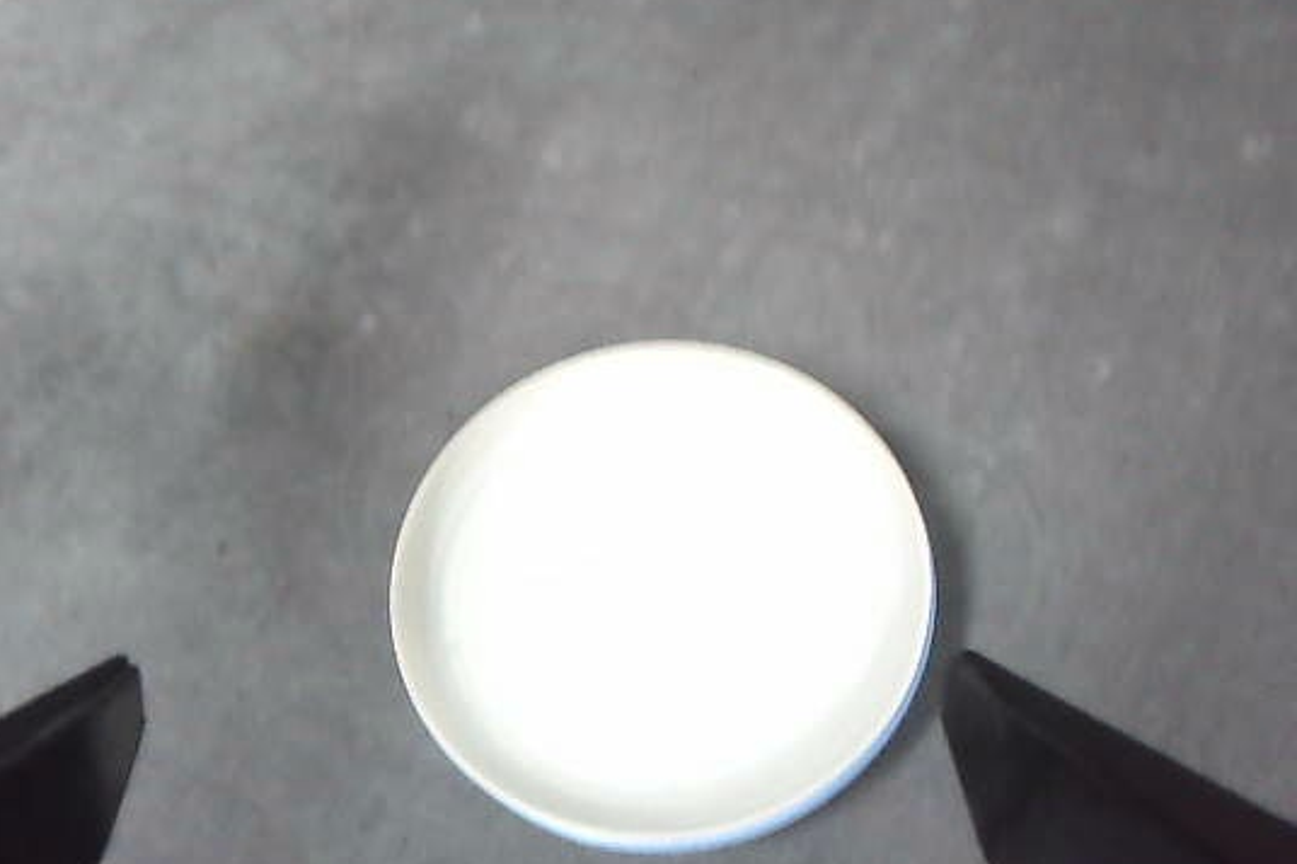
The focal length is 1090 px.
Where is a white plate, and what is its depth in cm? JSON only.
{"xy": [659, 601], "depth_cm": 43.1}
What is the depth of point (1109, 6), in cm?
53.4
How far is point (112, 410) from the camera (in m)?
0.564
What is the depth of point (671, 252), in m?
0.526
